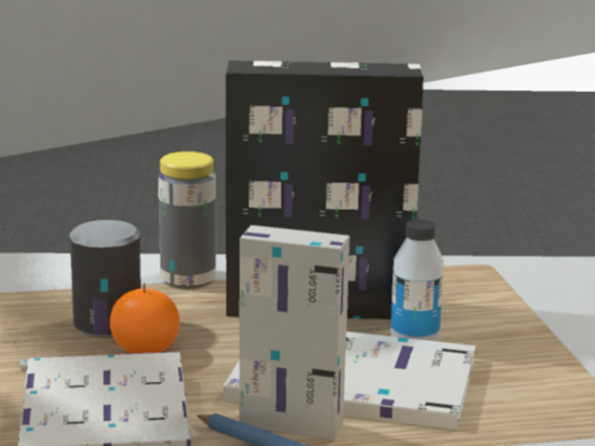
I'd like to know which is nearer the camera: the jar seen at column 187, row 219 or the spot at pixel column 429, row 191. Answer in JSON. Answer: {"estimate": "jar seen at column 187, row 219"}
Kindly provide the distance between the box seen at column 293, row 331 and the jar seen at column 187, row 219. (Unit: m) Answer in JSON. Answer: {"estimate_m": 0.4}
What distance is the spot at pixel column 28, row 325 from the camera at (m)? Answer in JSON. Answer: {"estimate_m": 1.5}
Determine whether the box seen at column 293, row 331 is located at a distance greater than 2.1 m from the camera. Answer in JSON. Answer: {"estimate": false}
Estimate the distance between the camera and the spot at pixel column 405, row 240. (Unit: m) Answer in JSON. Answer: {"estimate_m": 1.4}
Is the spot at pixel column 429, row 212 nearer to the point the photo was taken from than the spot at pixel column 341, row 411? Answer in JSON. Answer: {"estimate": false}
